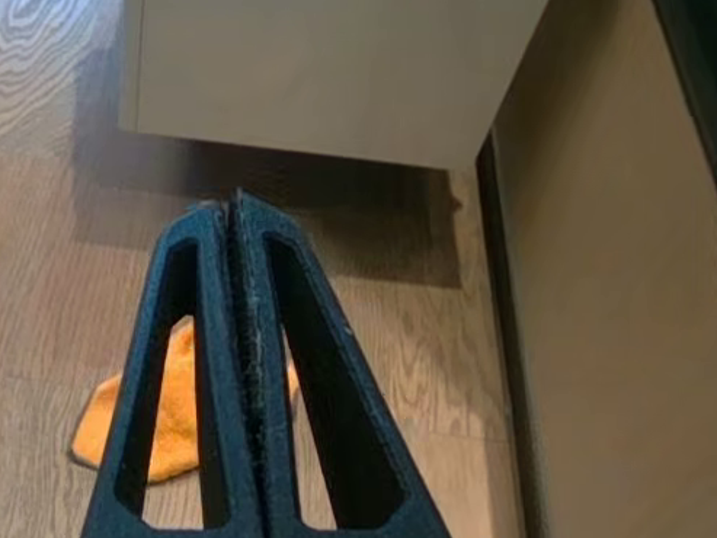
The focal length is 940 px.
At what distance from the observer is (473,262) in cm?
111.9

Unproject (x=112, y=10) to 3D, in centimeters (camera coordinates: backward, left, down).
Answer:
(-127.4, 34.8, -36.7)

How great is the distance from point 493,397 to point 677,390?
12.61 inches

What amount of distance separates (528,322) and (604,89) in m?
0.234

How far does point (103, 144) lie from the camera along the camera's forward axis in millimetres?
1095

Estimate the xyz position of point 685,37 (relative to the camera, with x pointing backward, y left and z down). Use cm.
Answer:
(-76.0, -23.6, -17.4)

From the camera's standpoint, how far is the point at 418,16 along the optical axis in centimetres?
88.1

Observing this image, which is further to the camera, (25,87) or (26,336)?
(25,87)

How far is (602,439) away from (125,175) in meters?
0.593

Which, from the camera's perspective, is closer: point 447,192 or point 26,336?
point 26,336

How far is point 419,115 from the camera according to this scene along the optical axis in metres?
0.977

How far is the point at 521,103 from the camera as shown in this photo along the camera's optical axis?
1.073 metres

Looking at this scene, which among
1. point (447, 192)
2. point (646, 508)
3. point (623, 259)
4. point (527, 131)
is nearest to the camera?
point (646, 508)

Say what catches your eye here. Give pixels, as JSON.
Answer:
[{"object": "cloth", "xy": [173, 404]}]

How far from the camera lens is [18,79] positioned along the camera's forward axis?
1.132m

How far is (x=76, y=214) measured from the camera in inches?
40.10

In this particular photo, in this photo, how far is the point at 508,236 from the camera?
1.056 m

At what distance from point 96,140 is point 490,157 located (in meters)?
0.470
